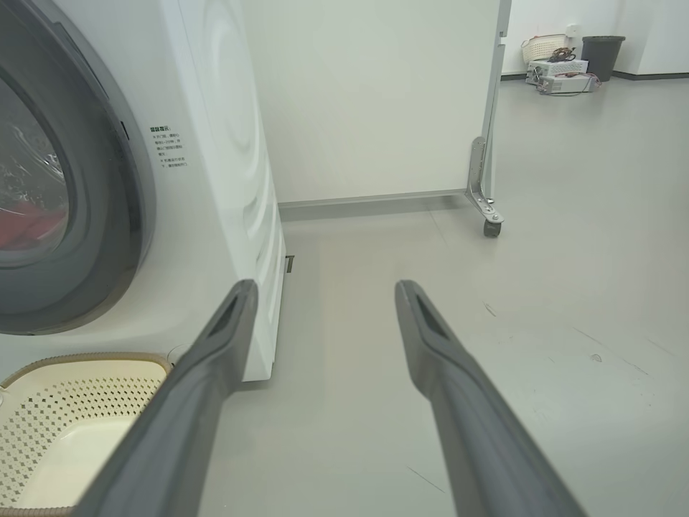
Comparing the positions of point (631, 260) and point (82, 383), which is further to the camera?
point (631, 260)

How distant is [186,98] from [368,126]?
0.622 metres

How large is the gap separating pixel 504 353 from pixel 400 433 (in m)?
0.241

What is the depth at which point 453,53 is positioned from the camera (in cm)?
78.0

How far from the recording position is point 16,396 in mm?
434

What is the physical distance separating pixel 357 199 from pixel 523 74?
82.99 inches

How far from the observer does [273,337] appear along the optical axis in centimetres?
59.4

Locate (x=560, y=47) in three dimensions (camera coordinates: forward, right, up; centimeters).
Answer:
(228.5, 135.1, 132.3)

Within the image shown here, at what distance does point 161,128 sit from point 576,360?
0.690m

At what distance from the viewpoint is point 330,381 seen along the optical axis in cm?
58.1

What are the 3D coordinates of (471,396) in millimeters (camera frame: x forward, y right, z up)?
(71, 25, -27)

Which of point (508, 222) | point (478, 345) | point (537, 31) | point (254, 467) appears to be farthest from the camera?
point (537, 31)

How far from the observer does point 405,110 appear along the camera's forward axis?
0.850 metres

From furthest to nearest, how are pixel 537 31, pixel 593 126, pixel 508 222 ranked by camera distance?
1. pixel 537 31
2. pixel 593 126
3. pixel 508 222

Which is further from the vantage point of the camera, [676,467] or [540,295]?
[540,295]

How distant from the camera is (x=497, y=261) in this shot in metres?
0.840

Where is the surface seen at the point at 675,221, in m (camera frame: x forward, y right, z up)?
(0.948, 0.839, 0.094)

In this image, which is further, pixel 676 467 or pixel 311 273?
pixel 311 273

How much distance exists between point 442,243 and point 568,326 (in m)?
0.321

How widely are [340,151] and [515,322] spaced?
552 millimetres

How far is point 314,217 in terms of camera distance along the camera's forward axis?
101.9 cm

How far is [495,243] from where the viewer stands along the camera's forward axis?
89.4 cm

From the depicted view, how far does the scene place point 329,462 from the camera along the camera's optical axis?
475 mm
